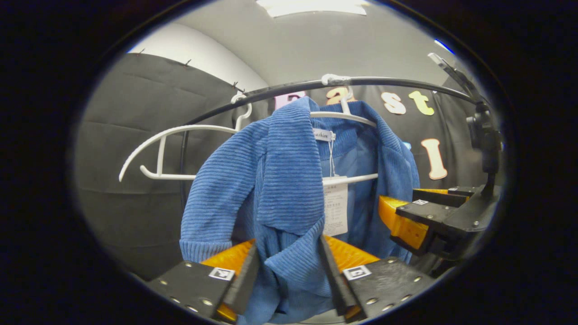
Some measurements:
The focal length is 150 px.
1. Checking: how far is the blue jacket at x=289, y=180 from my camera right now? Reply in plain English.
Estimated at 4.4 inches.
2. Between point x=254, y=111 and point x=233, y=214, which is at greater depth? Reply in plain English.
Probably point x=254, y=111.
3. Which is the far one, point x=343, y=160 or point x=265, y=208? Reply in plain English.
Point x=343, y=160.
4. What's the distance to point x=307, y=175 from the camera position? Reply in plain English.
I'd say 4.4 inches.
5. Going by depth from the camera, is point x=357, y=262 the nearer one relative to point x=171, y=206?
Yes
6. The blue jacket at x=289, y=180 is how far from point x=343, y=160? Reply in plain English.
Best guess: 4.2 inches.
